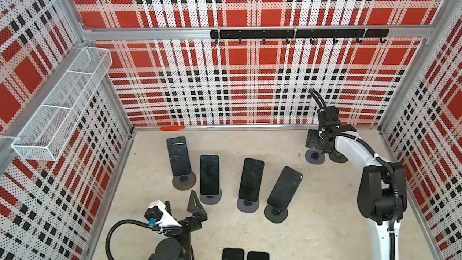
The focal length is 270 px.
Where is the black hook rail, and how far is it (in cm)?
(239, 35), 89.0 cm
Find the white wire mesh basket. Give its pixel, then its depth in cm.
(41, 135), 69.5 cm
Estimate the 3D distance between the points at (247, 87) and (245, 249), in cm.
64.1
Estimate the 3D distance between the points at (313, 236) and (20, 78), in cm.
95.4
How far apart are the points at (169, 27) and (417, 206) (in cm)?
112.2
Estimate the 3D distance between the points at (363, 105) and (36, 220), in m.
1.251
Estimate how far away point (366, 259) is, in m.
0.863
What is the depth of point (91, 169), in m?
0.988
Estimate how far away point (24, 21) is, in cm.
69.5
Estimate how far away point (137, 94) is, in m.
1.139
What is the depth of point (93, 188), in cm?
100.1
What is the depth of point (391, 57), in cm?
100.5
